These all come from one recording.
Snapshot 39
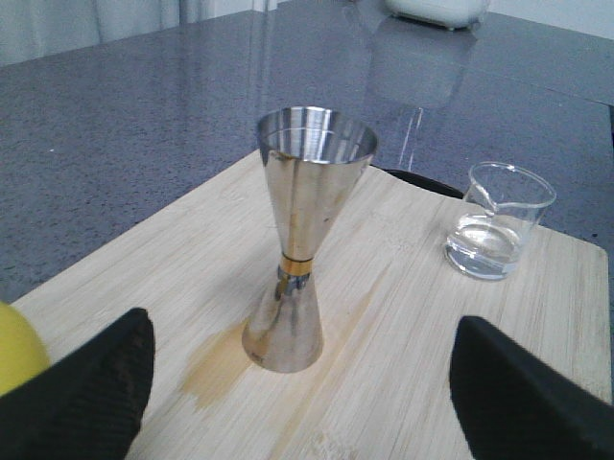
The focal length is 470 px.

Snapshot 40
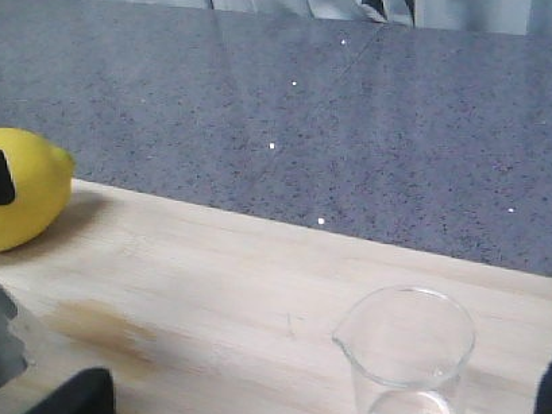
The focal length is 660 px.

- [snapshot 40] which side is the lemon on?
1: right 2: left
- 2
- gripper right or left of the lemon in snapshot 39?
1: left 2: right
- 2
